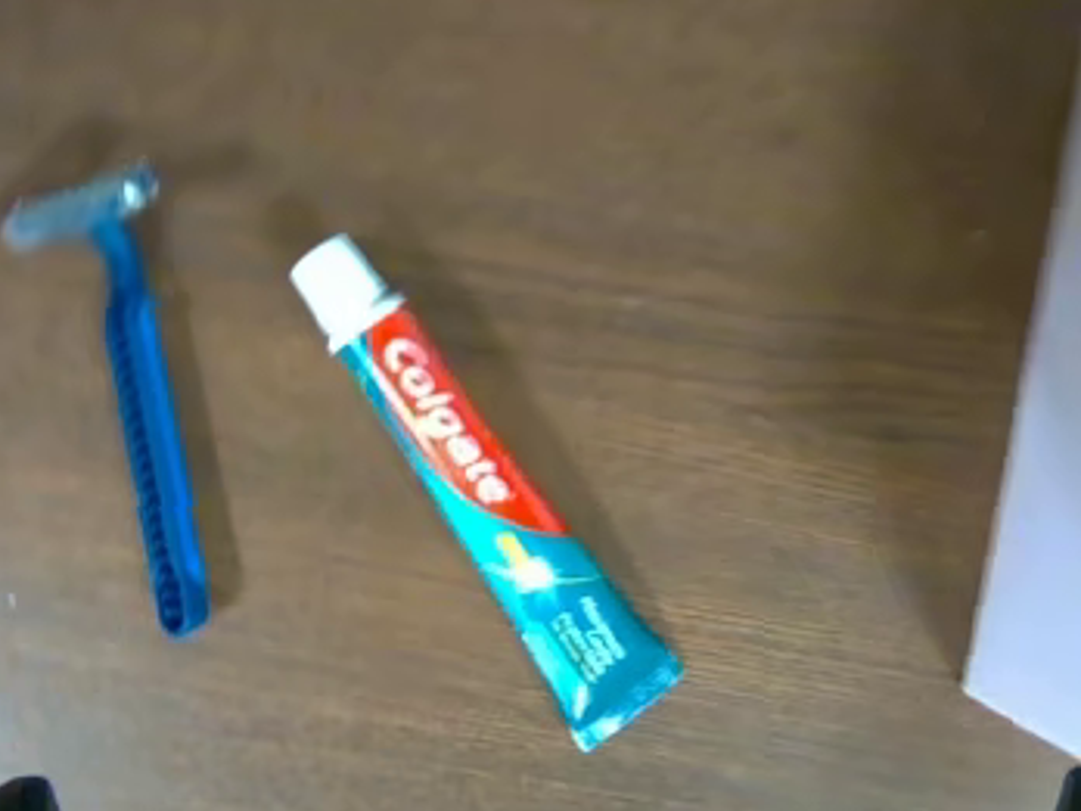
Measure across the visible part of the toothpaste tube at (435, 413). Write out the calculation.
Physical size ≈ 14.2 cm
Edges: (324, 246), (635, 714)
Size in pixels = √((635 − 324)² + (714 − 246)²) = 562 px
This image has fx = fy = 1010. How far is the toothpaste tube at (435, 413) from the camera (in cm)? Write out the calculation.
Depth = focal length × physical size / size in pixels = 1010 × 14.2 / 562 = 25.5 cm
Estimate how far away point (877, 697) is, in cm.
28.0
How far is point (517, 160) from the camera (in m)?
0.26
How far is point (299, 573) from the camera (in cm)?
26.5
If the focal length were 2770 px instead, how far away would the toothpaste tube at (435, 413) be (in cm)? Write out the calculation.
Depth = focal length × physical size / size in pixels = 2770 × 14.2 / 562 = 70.0 cm
